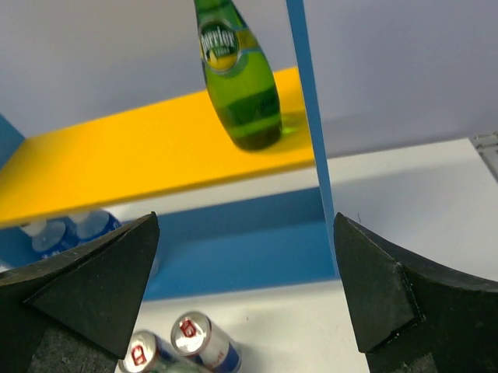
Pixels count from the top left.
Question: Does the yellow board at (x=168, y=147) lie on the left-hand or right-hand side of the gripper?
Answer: left

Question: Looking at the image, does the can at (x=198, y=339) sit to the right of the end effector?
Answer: No.

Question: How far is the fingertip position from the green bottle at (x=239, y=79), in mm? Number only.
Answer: 172

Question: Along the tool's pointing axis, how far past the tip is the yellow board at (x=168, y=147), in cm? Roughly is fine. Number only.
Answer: 21

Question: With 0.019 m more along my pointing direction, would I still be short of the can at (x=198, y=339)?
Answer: No.

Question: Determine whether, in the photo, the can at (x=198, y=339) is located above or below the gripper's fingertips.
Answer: Below.

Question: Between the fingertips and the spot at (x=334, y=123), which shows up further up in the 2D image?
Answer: The spot at (x=334, y=123).

